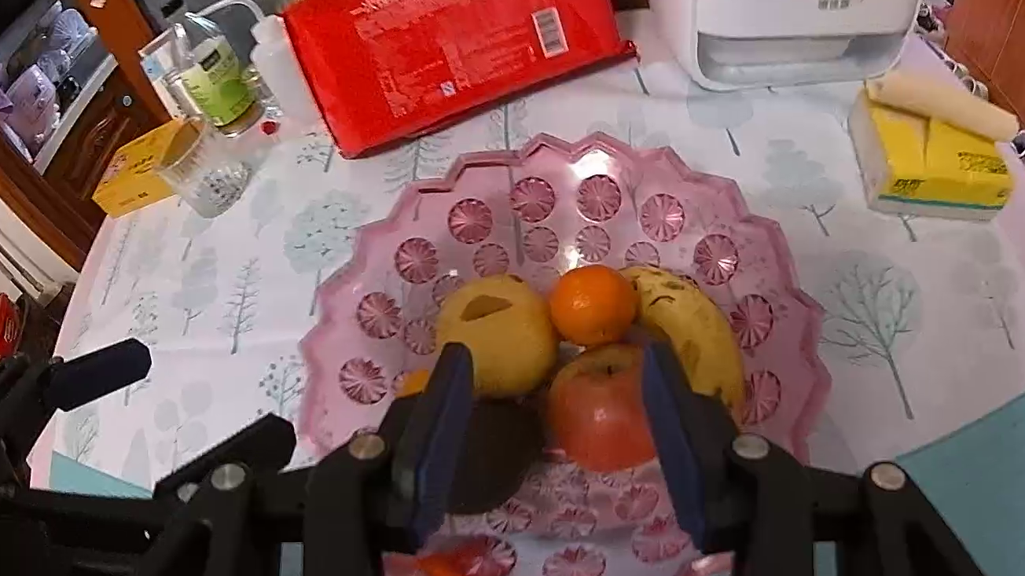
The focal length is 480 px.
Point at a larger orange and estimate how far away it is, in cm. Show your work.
Pixel: (591, 300)
Opposite edges: (550, 313), (636, 296)
Size in the image = √((636 - 550)² + (313 - 296)²) = 88 px
True size ≈ 4.6 cm
Distance from the camera = focal length · true size / size in the image = 480 · 4.6 / 88 = 25.1 cm
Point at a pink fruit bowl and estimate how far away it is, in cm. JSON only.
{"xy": [582, 545], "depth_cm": 19.5}
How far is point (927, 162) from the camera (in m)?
0.271
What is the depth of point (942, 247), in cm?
28.6
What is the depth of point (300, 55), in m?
0.354
